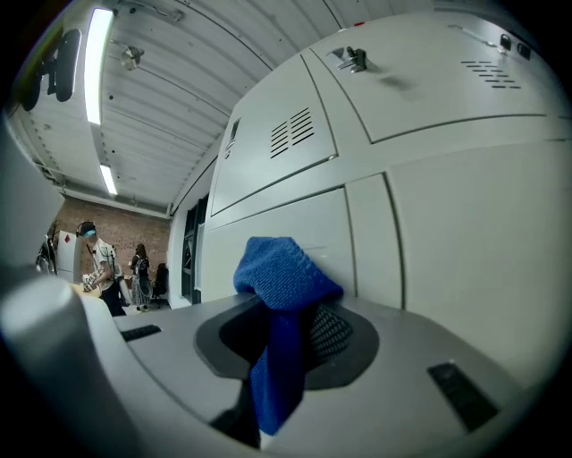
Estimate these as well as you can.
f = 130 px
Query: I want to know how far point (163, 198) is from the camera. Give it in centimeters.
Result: 293.3 centimeters
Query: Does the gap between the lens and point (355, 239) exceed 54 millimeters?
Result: Yes
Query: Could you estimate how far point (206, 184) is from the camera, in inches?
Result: 88.2 inches
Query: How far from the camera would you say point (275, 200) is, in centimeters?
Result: 14.9 centimeters
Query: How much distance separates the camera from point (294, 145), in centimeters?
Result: 14.9 centimeters
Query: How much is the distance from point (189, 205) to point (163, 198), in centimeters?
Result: 101.4 centimeters
